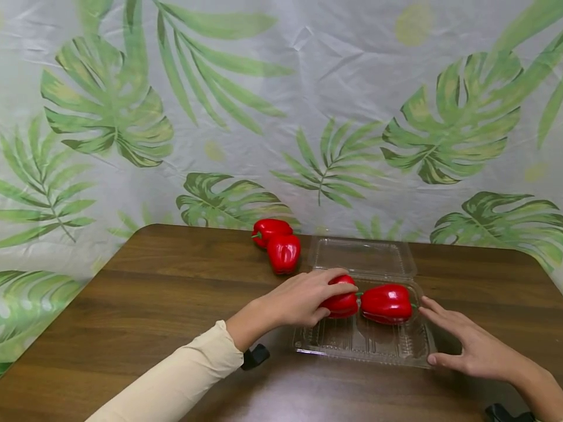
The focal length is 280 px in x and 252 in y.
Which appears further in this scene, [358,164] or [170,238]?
[170,238]

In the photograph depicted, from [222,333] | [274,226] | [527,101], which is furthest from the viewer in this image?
[274,226]

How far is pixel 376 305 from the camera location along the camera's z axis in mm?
495

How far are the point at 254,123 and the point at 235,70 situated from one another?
0.097m

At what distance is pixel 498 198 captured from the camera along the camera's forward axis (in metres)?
0.543

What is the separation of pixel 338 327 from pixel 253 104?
1.554 feet

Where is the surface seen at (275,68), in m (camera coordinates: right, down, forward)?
(-0.009, -0.252, 0.457)

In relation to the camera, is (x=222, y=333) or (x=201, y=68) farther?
(x=201, y=68)

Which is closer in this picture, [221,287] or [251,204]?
[221,287]

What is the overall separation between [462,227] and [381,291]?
0.291m

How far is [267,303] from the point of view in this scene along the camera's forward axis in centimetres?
38.9

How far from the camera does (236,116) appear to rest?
53.0cm

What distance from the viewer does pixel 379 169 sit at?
547 millimetres

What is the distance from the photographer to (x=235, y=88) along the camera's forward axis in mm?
497

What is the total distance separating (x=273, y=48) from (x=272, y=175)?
25.7cm

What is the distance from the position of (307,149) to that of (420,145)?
0.690 feet

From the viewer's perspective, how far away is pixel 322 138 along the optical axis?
53.0 centimetres

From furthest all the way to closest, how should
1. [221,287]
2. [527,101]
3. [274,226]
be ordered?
[274,226]
[221,287]
[527,101]

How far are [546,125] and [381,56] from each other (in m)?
0.307

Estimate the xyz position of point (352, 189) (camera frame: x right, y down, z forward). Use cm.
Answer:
(15.5, -5.1, 60.3)

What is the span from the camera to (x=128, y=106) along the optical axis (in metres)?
0.550

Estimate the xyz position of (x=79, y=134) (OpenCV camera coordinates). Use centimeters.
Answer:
(-37.5, -15.9, 57.8)

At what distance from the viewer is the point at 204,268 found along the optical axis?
0.654m
